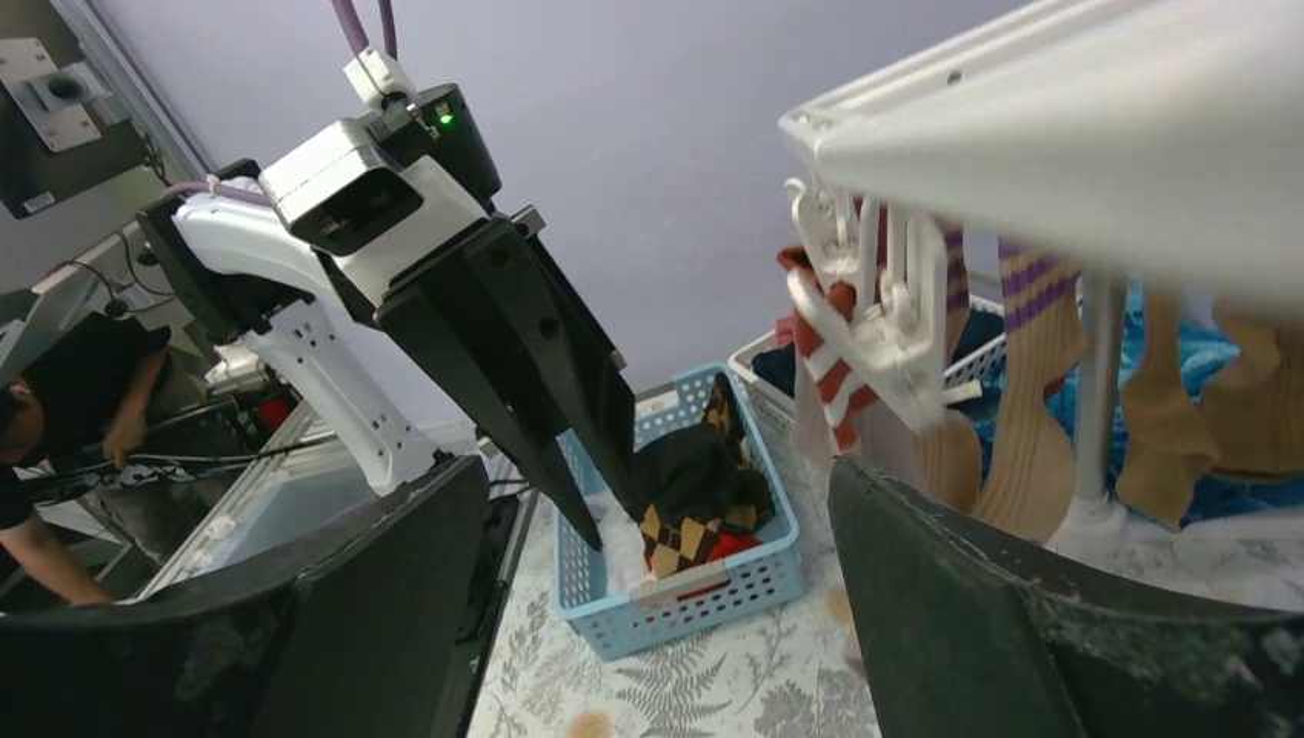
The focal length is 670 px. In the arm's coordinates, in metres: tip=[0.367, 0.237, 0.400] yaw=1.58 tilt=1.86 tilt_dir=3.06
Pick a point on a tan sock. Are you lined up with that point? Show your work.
Tan sock: pixel (1170, 442)
Where the gripper would land if it went straight down: below the image
Error right in the image ≈ 0.258 m
Error up in the image ≈ 0.212 m
Image right, in the arm's axes = (cos(yaw), sin(yaw)) = (cos(1.58), sin(1.58)) = (-0.009, 1.000)
Image up, in the arm's axes = (-sin(yaw), cos(yaw)) = (-1.000, -0.009)
Move = error right · image right + error up · image up = 0.258 · (-0.009, 1.000) + 0.212 · (-1.000, -0.009) = (-0.214, 0.256) m
New position = tip + move = (0.367, 0.237) + (-0.214, 0.256) = (0.153, 0.493) m
Distance to move = √((-0.214)² + 0.256²) = 0.334 m
Lined up (within 0.02 m)? 0.334 ≥ 0.02, so no
